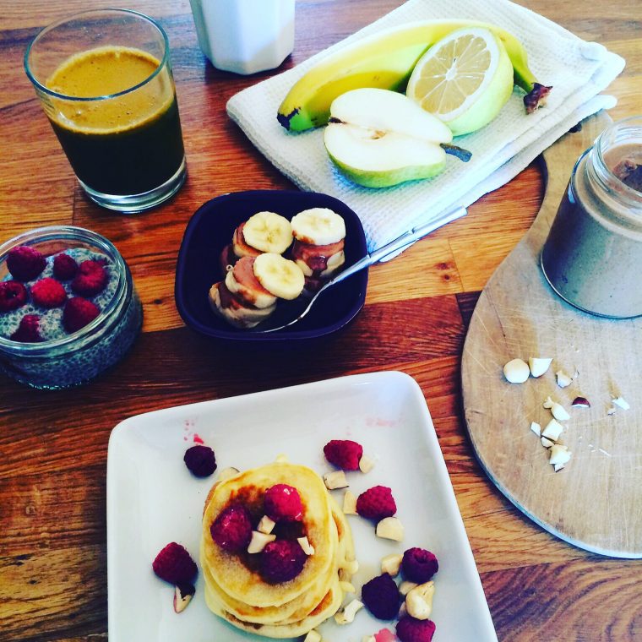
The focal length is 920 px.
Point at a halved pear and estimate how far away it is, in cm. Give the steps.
Location: (384, 138)
Edges: (329, 124), (445, 153)
Apparent size = √((445 - 329)² + (153 - 124)²) = 120 px
Actual size ≈ 7.2 cm
Distance from the camera = focal length · actual size / apparent size = 920 · 7.2 / 120 = 55.2 cm
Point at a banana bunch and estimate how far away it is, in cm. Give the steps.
Location: (388, 68)
Edges: (289, 91), (522, 46)
Apparent size = √((522 - 289)² + (91 - 46)²) = 237 px
Actual size ≈ 15.1 cm
Distance from the camera = focal length · actual size / apparent size = 920 · 15.1 / 237 = 58.6 cm
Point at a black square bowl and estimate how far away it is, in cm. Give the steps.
Location: (220, 236)
Edges: (179, 258), (367, 273)
Apparent size = √((367 - 179)² + (273 - 258)²) = 189 px
Actual size ≈ 10.7 cm
Distance from the camera = focal length · actual size / apparent size = 920 · 10.7 / 189 = 52.1 cm
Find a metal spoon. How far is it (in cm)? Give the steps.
Location: (352, 269)
Edges: (256, 332), (462, 207)
Apparent size = √((462 - 256)² + (332 - 207)²) = 241 px
Actual size ≈ 13.6 cm
Distance from the camera = focal length · actual size / apparent size = 920 · 13.6 / 241 = 51.9 cm
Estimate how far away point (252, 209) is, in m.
0.53
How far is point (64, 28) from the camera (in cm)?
54.0
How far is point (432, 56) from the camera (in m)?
0.58
